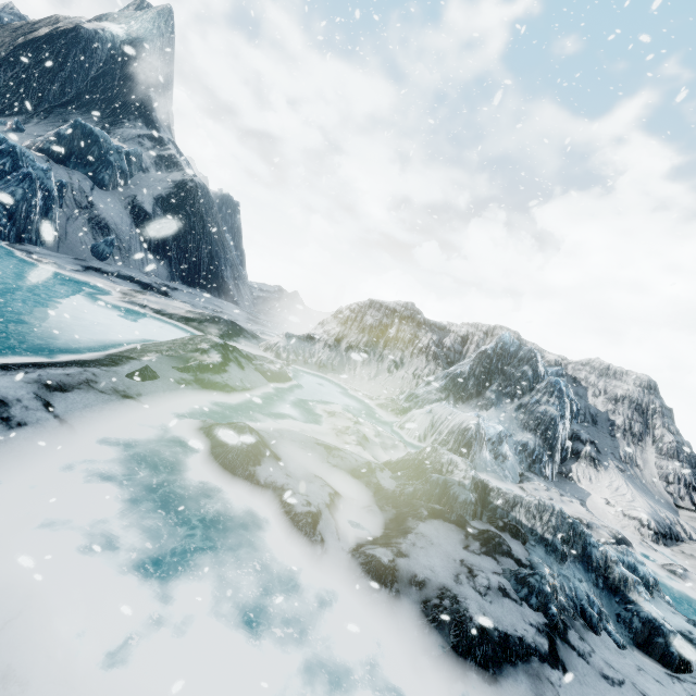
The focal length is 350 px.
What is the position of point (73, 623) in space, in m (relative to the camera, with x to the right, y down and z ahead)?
(-2.28, 2.29, 2.89)

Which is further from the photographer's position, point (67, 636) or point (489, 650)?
point (489, 650)

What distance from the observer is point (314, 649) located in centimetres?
351

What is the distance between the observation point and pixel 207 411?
7871mm

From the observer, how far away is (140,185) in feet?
106

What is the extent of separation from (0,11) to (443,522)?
10358 cm

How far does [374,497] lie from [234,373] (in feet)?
18.2

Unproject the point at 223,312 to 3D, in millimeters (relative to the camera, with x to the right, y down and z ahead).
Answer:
(-8593, -2439, 24016)

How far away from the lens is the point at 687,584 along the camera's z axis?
8.15 meters

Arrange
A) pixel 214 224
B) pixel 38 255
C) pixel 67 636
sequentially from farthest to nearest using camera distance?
1. pixel 214 224
2. pixel 38 255
3. pixel 67 636

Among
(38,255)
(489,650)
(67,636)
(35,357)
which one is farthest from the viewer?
(38,255)

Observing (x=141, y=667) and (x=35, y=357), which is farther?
(x=35, y=357)

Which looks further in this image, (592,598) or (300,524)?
(592,598)

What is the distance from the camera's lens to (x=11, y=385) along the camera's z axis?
5.16 m

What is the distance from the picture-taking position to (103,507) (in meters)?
4.12

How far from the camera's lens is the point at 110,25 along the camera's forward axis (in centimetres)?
4462

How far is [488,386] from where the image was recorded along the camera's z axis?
1598cm

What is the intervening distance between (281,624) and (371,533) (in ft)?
6.68

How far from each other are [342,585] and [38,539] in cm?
325

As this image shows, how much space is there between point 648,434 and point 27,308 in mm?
24292

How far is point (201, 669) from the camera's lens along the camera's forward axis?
295 cm

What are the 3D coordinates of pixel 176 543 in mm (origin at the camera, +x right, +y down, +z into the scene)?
(-2049, 2336, 4164)

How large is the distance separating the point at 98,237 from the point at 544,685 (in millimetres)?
32609
